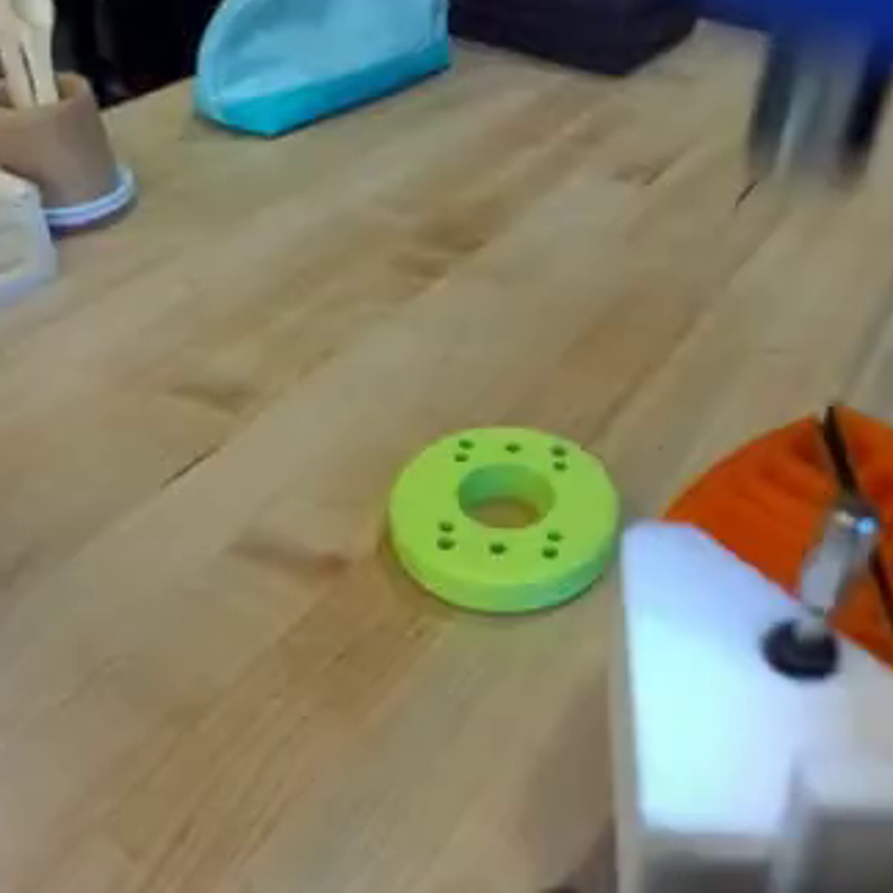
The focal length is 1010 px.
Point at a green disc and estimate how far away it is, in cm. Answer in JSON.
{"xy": [504, 570], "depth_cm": 36.0}
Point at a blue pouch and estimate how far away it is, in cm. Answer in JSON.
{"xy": [324, 34], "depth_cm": 70.1}
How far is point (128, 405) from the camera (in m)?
0.446
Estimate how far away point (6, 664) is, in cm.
33.4
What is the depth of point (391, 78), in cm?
74.5
